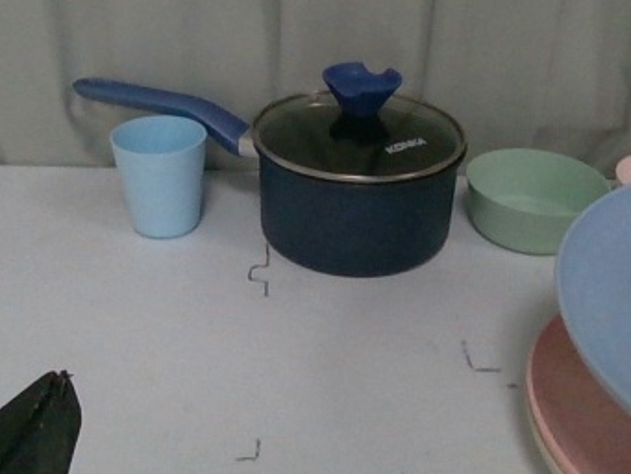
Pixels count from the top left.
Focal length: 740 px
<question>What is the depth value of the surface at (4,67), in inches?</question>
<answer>Around 24.8 in.</answer>
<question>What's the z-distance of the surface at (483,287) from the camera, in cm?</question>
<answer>About 57.4 cm from the camera.</answer>
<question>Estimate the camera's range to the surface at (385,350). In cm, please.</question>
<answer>50.7 cm, roughly.</answer>
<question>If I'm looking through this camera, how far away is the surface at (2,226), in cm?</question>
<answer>Looks like 62.7 cm.</answer>
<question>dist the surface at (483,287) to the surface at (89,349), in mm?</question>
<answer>Just about 295 mm.</answer>
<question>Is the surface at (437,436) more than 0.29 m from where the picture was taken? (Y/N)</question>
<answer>Y</answer>
